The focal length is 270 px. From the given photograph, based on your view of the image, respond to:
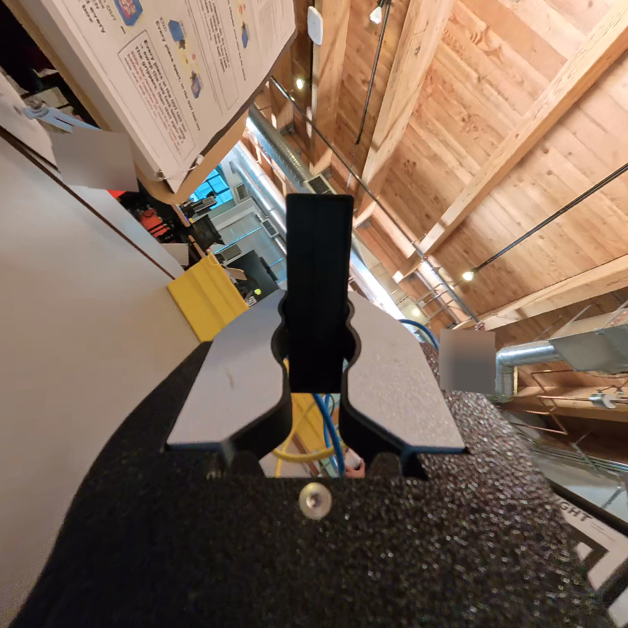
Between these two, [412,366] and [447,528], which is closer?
[447,528]

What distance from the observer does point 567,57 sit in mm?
1767

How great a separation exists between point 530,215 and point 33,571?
3.369 m

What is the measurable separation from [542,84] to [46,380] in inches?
120.31

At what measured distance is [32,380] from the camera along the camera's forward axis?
0.132m

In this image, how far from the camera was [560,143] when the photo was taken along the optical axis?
2033 millimetres

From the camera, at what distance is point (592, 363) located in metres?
1.936

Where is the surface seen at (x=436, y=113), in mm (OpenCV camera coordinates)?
(1246, -2027, 2732)

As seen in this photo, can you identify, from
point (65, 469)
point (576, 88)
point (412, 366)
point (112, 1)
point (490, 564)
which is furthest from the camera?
point (576, 88)

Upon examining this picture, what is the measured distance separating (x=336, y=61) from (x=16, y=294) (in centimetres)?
445.9

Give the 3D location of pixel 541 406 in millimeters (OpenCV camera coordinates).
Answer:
(2630, 1069, 3069)

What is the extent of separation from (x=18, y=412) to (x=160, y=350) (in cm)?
18.2

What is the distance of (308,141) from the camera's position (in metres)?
4.999

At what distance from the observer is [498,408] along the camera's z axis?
3.768 m

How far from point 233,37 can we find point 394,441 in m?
0.541

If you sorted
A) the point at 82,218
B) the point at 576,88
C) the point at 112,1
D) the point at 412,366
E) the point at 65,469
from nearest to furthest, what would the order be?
the point at 412,366 < the point at 65,469 < the point at 112,1 < the point at 82,218 < the point at 576,88

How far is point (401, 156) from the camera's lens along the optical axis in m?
3.438

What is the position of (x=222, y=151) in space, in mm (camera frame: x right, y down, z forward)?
(-153, -272, 456)

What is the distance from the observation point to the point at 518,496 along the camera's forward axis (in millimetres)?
52

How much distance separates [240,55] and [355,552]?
569mm

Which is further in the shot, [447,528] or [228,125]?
[228,125]

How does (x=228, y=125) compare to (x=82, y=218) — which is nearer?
(x=82, y=218)

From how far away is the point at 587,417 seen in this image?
9.006 ft
